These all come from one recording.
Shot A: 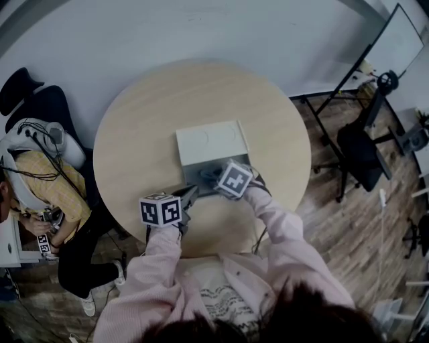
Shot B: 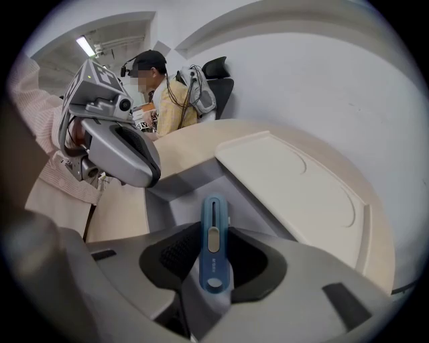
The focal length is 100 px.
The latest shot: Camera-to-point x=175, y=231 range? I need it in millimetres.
72
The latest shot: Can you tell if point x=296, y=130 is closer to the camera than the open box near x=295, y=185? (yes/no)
No
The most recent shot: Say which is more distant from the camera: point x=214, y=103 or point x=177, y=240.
point x=214, y=103
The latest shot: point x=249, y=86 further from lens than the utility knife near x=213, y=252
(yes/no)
Yes
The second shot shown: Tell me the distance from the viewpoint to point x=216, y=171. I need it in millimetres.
189
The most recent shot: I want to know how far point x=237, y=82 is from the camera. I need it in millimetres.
617
